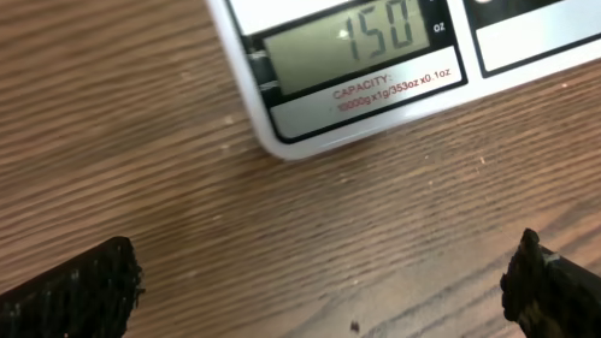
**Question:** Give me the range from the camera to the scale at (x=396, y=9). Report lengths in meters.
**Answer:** 0.128 meters.

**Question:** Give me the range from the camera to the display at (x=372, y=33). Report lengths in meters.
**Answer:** 0.129 meters.

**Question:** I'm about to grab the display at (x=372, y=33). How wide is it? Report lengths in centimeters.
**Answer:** 2.0 centimeters.

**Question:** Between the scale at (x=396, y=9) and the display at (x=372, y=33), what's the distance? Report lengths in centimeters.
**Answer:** 1.1 centimeters.

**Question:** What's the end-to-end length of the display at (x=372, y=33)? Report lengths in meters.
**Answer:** 0.052 meters.

